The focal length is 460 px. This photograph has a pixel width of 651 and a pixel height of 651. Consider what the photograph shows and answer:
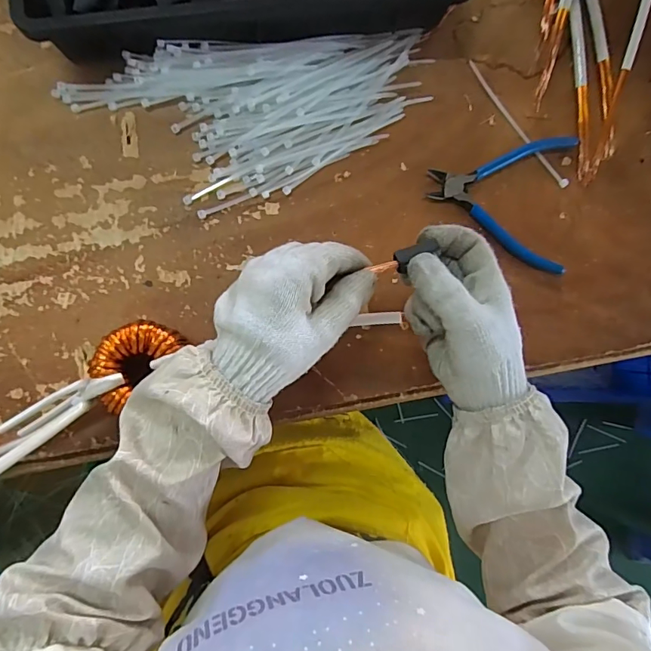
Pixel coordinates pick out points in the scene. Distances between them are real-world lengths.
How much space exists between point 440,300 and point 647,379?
1.02 metres

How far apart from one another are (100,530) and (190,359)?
12.5 cm

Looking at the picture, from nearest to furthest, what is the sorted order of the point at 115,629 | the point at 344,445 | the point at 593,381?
1. the point at 115,629
2. the point at 344,445
3. the point at 593,381

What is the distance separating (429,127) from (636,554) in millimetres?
1312

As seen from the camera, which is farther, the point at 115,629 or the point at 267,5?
the point at 267,5

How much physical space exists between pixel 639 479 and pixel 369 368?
3.656ft

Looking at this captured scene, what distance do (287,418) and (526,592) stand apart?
9.11 inches

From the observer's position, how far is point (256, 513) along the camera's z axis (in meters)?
0.45

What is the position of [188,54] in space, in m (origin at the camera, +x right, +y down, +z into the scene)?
(-0.120, -0.237, 0.401)

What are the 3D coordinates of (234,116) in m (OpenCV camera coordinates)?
(-0.082, -0.188, 0.412)

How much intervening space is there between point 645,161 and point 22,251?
582 millimetres

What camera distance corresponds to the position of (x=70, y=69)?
0.41m

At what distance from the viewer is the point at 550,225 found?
1.429 ft

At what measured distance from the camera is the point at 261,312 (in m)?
0.30

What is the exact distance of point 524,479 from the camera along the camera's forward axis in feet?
1.05

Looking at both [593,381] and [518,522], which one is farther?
[593,381]

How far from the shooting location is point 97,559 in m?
0.29

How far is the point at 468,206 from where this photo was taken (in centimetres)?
42.5

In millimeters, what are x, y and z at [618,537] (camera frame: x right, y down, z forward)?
(784, 567, 1228)

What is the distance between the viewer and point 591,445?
3.952 ft

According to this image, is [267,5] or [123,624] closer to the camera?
[123,624]

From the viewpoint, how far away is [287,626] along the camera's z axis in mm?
243

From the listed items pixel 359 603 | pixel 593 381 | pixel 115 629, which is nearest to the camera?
pixel 359 603
